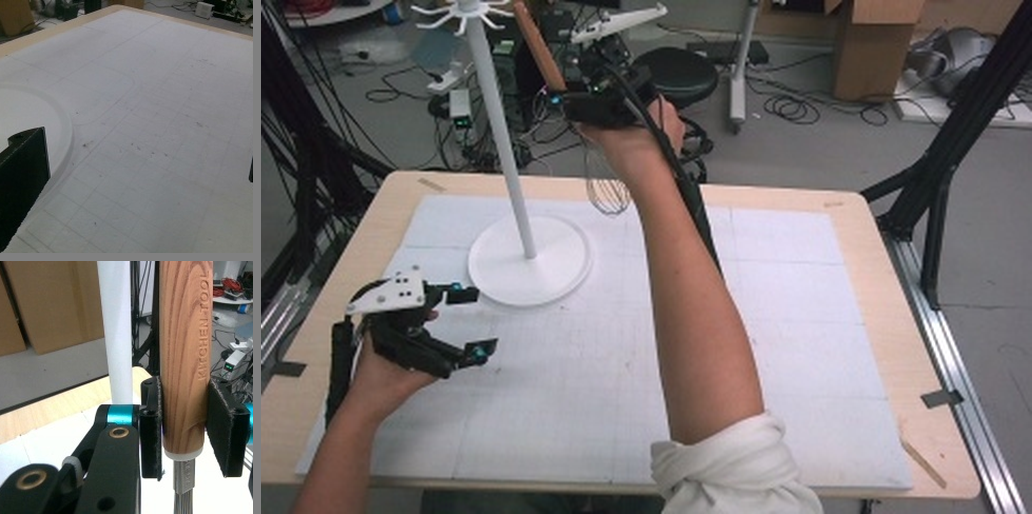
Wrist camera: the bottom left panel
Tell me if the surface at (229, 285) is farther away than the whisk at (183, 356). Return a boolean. true
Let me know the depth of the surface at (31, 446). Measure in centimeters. approximately 47.0 cm
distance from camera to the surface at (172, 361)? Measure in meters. approximately 0.093 m
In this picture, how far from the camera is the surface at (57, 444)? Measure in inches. approximately 18.6 in
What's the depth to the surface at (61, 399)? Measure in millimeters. approximately 588 mm
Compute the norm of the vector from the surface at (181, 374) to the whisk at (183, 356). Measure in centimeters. approximately 0.7 cm
